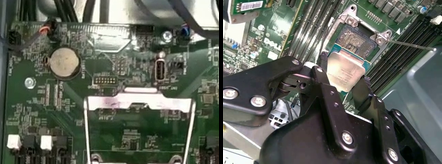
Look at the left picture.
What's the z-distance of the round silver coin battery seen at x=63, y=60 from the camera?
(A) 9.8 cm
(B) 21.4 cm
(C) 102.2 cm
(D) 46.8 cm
B

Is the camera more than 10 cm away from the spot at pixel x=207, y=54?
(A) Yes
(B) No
A

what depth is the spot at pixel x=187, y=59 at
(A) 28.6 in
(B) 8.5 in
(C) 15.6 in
B

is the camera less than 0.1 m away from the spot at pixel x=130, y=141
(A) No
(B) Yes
A

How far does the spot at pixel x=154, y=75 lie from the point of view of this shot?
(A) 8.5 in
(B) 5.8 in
A

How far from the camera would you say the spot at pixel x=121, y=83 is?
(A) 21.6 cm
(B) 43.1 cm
A

